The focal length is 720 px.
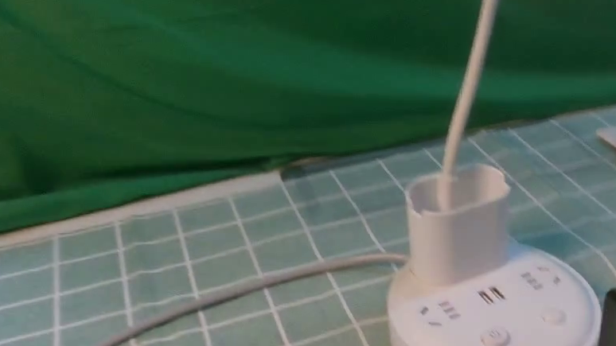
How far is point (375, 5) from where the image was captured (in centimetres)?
62.1

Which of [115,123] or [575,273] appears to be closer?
[575,273]

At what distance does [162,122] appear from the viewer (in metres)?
0.644

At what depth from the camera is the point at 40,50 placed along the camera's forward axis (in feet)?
1.961

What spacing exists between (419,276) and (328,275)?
88 millimetres

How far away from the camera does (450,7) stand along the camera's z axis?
0.634m

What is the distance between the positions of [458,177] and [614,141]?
24.9 centimetres

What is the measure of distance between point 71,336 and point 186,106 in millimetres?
217

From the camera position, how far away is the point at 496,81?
2.226ft

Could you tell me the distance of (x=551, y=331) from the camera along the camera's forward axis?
1.382ft

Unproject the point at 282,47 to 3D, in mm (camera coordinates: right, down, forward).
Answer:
(-22, -109, 627)

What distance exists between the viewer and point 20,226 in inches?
24.84

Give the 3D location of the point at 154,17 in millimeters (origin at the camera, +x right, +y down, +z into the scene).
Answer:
(-123, -126, 597)

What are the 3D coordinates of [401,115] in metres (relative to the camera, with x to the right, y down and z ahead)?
(0.088, -0.054, 0.671)

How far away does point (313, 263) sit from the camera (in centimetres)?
54.8

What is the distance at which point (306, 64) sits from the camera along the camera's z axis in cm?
63.6

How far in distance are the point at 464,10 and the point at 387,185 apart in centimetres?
17.4

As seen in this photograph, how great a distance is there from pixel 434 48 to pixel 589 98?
17.4cm

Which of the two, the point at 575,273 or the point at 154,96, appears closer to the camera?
the point at 575,273
